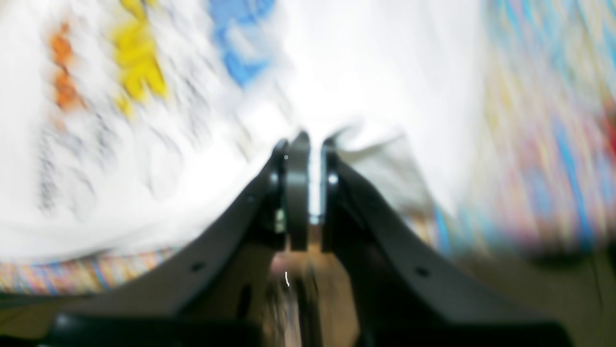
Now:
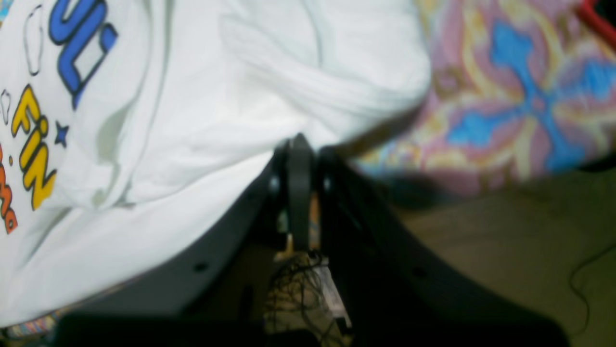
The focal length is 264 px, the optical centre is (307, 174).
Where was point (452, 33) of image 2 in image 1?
[537, 147]
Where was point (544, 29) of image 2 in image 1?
[587, 161]
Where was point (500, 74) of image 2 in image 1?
[560, 178]
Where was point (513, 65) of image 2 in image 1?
[568, 175]
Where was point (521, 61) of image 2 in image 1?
[573, 174]
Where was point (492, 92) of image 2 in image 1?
[554, 186]
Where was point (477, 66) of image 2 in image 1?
[548, 169]
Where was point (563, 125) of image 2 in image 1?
[590, 215]
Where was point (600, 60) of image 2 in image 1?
[613, 187]
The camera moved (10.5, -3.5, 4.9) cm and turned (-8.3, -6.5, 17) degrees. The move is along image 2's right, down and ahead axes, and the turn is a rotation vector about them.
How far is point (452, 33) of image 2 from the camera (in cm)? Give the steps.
Match in image 1: (537, 147)
Lens distortion: small
With the camera's turn undone = (537, 147) rotated by (8.3, 6.5, -17) degrees = (581, 19)
Parallax in x = 581 - 452 = 129 px
Pixels from centre = 581 - 307 = 274 px
Depth = (focal length · move right - pixels from centre · move ahead) / parallax = (264 · 10.5 - 274 · 4.9) / 129 = (2772 - 1342.6) / 129 = 1429.4 / 129 = 11.1 cm
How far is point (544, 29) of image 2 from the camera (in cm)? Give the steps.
Match in image 1: (587, 161)
Lens distortion: small
With the camera's turn undone = (587, 161) rotated by (8.3, 6.5, -17) degrees = (649, 15)
Parallax in x = 649 - 544 = 105 px
Pixels from centre = 649 - 307 = 342 px
Depth = (focal length · move right - pixels from centre · move ahead) / parallax = (264 · 10.5 - 342 · 4.9) / 105 = (2772 - 1675.8) / 105 = 1096.2 / 105 = 10.4 cm
